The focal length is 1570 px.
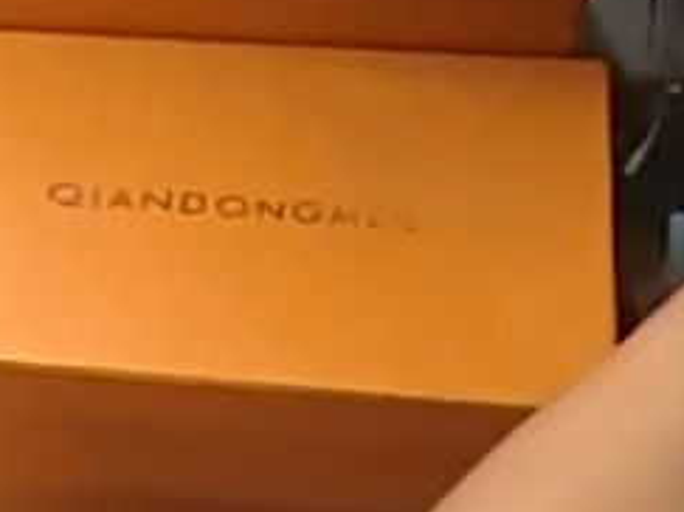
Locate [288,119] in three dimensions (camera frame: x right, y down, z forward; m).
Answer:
(-0.022, -0.054, 0.637)

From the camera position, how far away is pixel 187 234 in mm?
611

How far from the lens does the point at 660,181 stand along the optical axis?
135.6 centimetres

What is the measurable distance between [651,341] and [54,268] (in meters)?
0.253

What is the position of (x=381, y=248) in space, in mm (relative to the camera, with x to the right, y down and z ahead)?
(14, -2, 610)

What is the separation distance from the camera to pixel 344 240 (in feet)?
2.004

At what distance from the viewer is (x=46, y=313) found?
58.4 centimetres

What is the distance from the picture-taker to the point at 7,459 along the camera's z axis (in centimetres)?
62.6

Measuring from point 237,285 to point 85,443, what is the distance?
8.9 cm

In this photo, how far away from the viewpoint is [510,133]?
64.3 cm

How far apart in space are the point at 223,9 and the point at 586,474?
0.963 ft

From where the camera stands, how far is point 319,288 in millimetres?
595

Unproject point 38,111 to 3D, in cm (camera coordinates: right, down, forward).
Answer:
(-12.5, -6.0, 64.5)

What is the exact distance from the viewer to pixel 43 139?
63.1 cm

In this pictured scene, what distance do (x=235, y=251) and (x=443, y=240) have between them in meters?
0.079

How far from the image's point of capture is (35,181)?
62.3cm

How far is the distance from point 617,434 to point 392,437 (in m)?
0.170
